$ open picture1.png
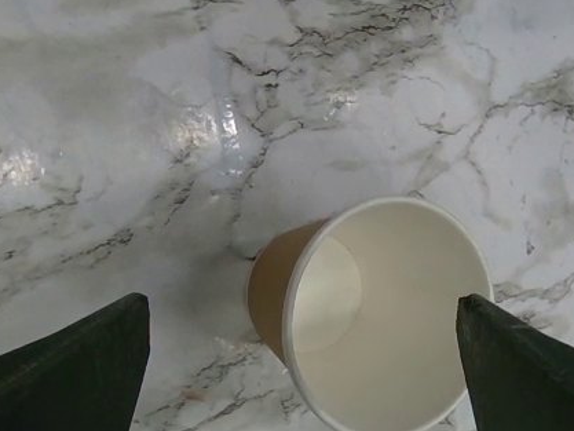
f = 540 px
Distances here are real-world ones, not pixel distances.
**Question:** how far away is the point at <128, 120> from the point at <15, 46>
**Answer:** Roughly 5.2 cm.

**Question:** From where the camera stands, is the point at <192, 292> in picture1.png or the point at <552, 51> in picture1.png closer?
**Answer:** The point at <192, 292> in picture1.png.

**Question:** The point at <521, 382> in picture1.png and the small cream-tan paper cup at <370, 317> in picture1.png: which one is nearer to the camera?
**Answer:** The point at <521, 382> in picture1.png.

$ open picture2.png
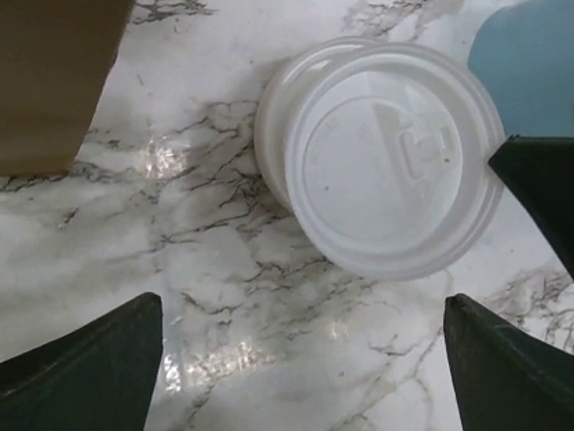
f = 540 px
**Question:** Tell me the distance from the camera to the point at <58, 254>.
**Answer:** Roughly 23.3 cm.

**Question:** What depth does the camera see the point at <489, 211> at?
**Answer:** Roughly 21.8 cm.

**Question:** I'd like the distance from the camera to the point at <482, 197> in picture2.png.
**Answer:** Roughly 21.7 cm.

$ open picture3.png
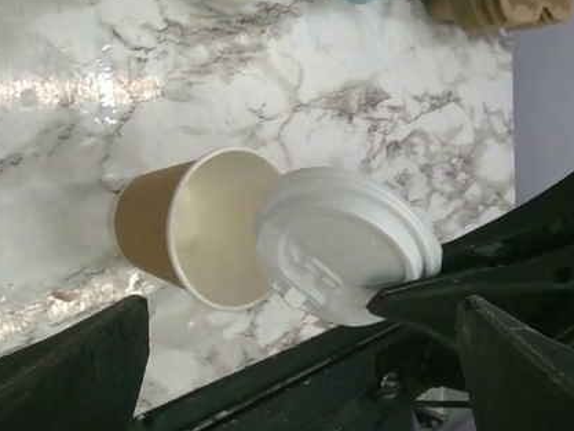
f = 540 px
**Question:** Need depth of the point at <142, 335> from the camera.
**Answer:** Roughly 14.4 cm.

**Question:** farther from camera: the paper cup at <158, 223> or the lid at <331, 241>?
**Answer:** The paper cup.

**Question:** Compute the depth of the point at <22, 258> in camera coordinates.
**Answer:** Roughly 30.7 cm.

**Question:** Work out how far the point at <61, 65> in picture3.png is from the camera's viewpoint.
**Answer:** Roughly 31.9 cm.

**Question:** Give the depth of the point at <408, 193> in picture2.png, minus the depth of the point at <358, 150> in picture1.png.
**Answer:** -6.9 cm.

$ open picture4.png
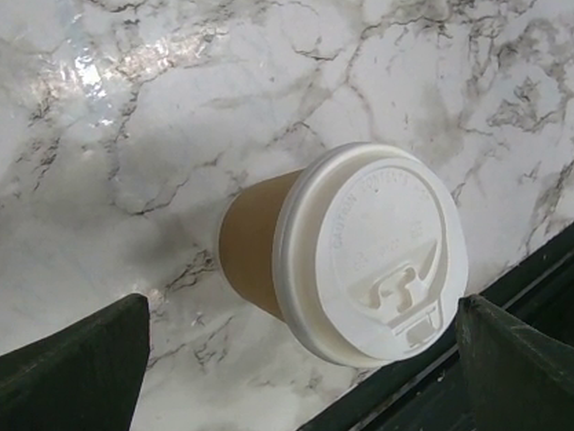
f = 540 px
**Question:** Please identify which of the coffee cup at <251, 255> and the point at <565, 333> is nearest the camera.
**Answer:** The coffee cup at <251, 255>.

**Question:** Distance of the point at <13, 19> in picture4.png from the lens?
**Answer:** Roughly 22.6 cm.

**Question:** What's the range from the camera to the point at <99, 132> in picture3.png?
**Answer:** Roughly 33.6 cm.

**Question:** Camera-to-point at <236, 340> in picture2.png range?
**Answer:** Roughly 26.6 cm.

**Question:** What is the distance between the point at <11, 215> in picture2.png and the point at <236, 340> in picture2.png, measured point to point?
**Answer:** Roughly 11.4 cm.

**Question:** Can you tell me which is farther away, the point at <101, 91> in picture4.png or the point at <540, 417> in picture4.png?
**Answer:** The point at <101, 91> in picture4.png.

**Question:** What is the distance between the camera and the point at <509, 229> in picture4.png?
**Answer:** Roughly 40.6 cm.

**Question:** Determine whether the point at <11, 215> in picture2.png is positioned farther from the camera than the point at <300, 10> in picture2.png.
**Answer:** No.

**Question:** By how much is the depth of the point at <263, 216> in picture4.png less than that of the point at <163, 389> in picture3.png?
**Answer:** 15.0 cm.

